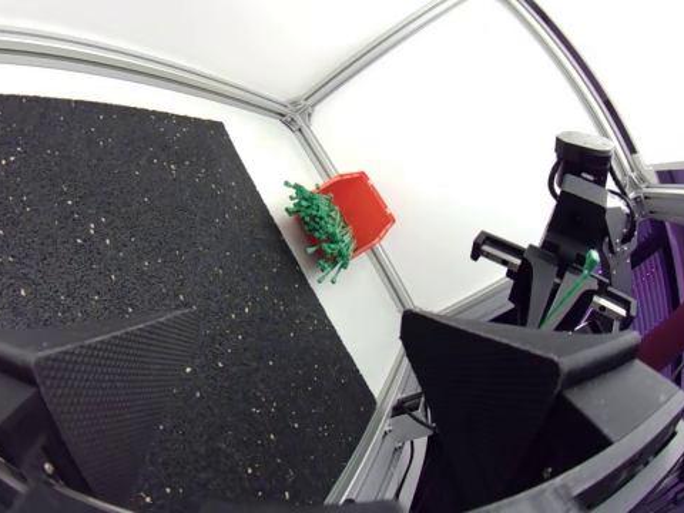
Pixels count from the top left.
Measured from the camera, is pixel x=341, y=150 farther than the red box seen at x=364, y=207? yes
